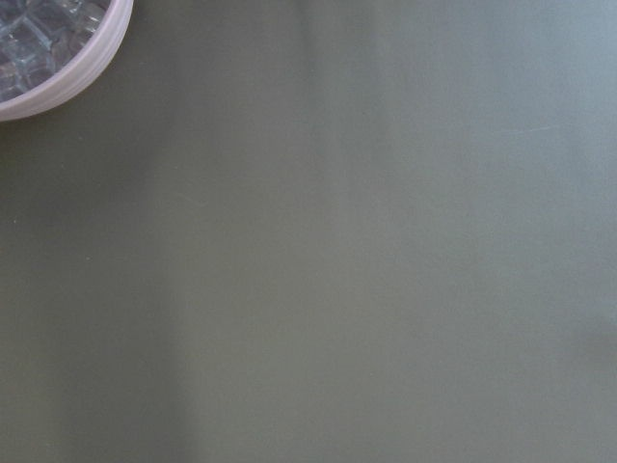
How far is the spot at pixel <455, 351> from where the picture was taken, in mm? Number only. 347
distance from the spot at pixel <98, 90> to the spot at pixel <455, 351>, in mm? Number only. 330
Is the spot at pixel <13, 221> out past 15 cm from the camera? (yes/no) yes
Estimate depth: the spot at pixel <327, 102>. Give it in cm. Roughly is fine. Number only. 34
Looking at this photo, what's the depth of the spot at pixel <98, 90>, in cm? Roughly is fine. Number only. 32
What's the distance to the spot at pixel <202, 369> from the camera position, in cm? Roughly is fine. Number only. 33
